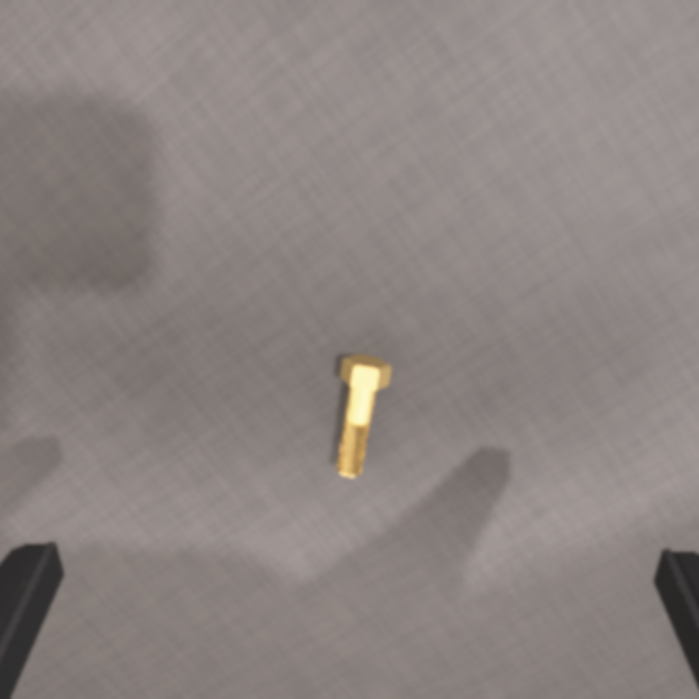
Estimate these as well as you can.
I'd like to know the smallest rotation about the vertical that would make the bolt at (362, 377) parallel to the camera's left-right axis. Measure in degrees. 81
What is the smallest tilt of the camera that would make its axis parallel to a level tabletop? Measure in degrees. 72
